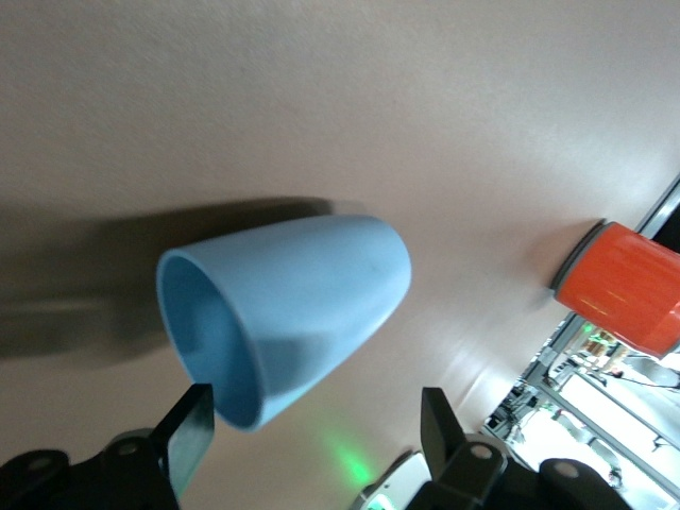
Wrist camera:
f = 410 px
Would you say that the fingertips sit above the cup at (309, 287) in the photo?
Nope
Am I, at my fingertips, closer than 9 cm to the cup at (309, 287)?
Yep
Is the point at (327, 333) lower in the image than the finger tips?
Nope
